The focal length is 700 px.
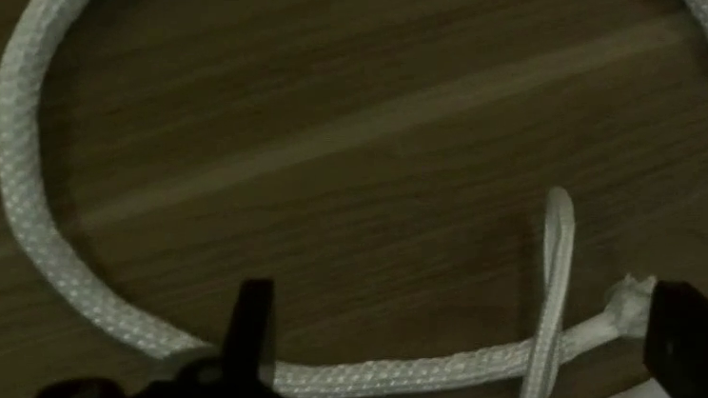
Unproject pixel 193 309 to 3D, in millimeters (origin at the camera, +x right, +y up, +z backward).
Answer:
(-63, -43, -270)

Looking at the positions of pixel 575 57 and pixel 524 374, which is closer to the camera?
pixel 575 57

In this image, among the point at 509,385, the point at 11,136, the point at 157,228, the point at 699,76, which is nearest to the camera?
the point at 11,136

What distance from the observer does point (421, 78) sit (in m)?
0.26

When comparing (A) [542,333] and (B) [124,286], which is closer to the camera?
(B) [124,286]

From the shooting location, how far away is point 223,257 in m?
0.27

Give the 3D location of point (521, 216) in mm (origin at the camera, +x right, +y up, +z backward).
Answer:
(68, -7, -283)

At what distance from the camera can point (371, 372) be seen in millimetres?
282

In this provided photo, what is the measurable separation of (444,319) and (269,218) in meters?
0.09

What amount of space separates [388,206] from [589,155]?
0.274 ft

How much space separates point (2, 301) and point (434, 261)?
0.545ft

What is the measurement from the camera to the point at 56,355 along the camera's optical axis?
10.44 inches

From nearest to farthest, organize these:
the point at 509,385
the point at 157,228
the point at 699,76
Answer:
1. the point at 157,228
2. the point at 699,76
3. the point at 509,385

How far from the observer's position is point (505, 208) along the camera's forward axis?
281mm

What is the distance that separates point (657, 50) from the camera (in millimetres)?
276

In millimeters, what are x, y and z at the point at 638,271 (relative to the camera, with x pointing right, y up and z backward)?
(120, -31, -299)

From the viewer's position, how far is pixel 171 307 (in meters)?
0.27

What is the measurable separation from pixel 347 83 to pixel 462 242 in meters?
0.08

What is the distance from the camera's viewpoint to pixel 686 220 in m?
0.30

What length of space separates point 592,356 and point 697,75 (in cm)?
12.4

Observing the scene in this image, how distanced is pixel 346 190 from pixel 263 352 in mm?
141

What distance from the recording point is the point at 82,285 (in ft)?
0.82
